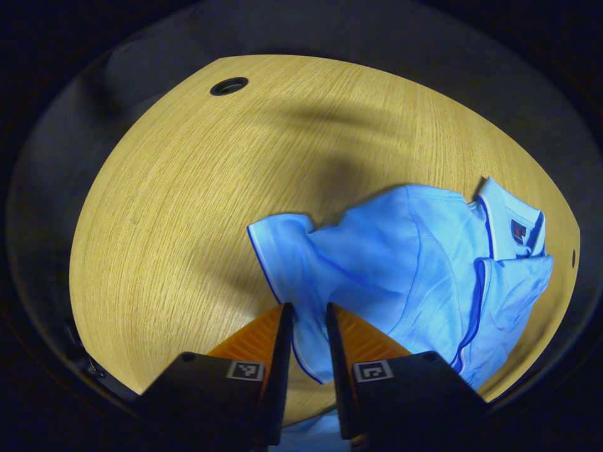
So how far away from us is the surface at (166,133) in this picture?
Seen from the camera, the surface at (166,133) lies at a depth of 20.9 centimetres.

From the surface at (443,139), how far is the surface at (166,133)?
Measured in 3D, the distance from the surface at (443,139) to the surface at (166,133) is 36.9 centimetres.

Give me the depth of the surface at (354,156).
From the viewpoint of this photo, the surface at (354,156) is 18.0 centimetres away.

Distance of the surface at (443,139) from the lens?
From the look of it, the surface at (443,139) is 17.9 centimetres from the camera.

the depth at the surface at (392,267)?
Along the camera's viewing axis, the surface at (392,267) is 14.6 centimetres out.

